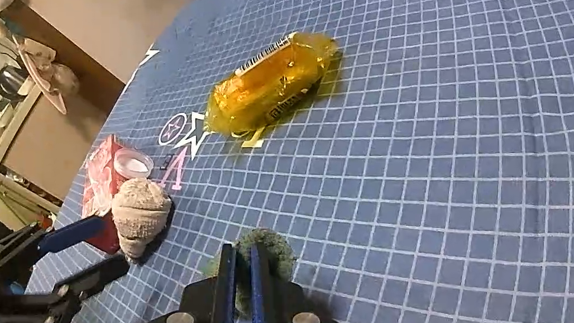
Measured against the wrapper, the rag falls to the left in the image.
depth from camera, the wrapper vs the packet: closer
Shifting the rag located at (140, 213) onto where the packet located at (101, 179) is means going, along the camera's axes, 0.06 meters left, 0.02 meters up and 0.07 meters forward.
The way the wrapper must go, vertically in the frame, to land at the rag is down.
